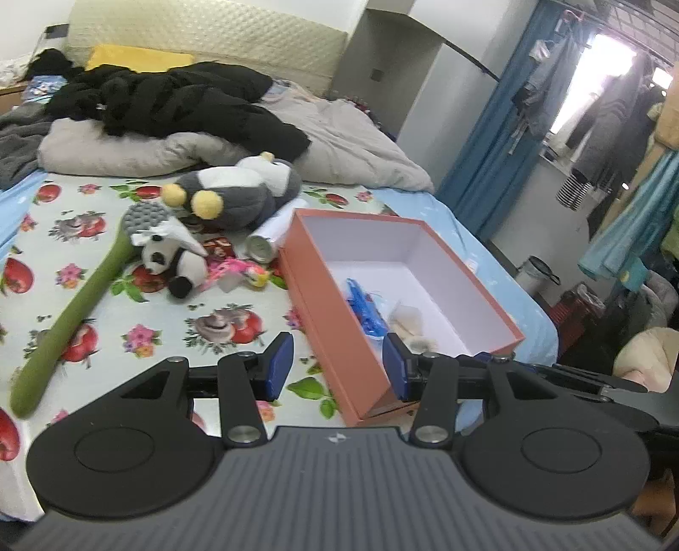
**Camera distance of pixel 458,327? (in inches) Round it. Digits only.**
23

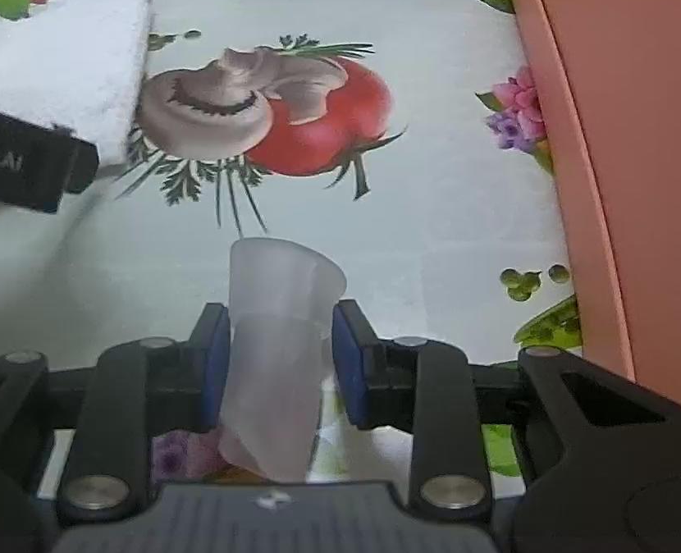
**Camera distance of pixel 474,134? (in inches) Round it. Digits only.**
9

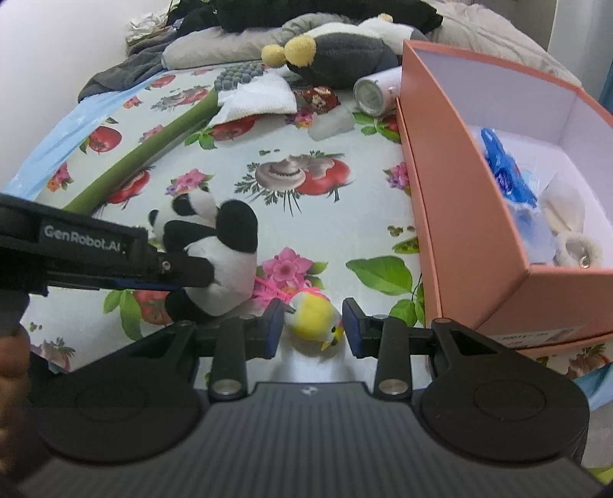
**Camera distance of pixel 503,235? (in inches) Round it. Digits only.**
4

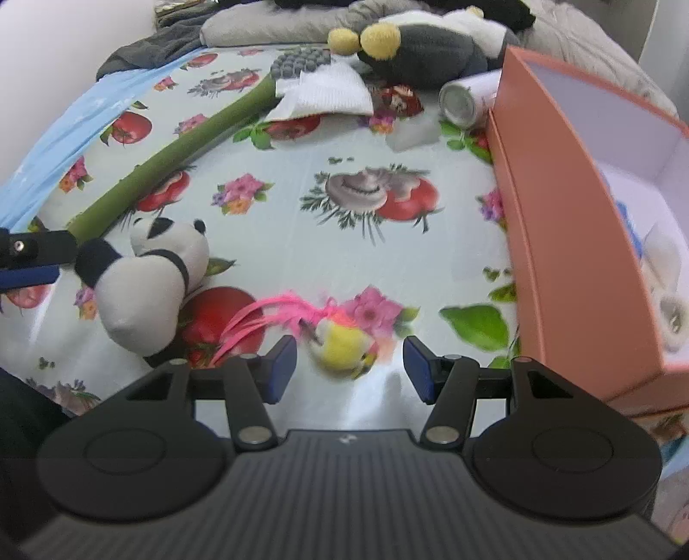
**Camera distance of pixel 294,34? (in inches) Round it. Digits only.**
20

